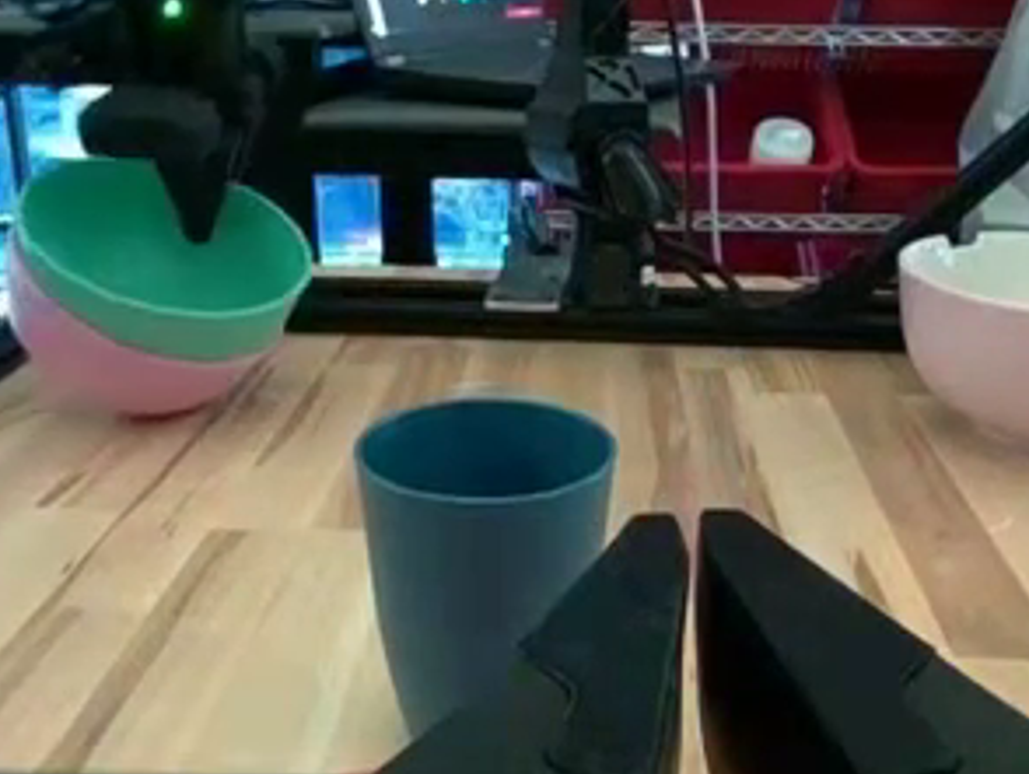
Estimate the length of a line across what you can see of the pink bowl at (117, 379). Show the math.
Actual size ≈ 11.3 cm
Edge pixels: (7, 304), (214, 398)
Size in pixels = √((214 - 7)² + (398 - 304)²) = 227 px
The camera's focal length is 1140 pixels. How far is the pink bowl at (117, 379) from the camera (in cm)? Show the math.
Distance from the camera = focal length · actual size / size in pixels = 1140 · 11.3 / 227 = 56.7 cm
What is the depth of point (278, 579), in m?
0.466
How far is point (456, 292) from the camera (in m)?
0.824
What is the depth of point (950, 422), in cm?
63.9
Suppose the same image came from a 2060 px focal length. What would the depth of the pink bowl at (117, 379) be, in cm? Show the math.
Distance from the camera = focal length · actual size / size in pixels = 2060 · 11.3 / 227 = 102.5 cm
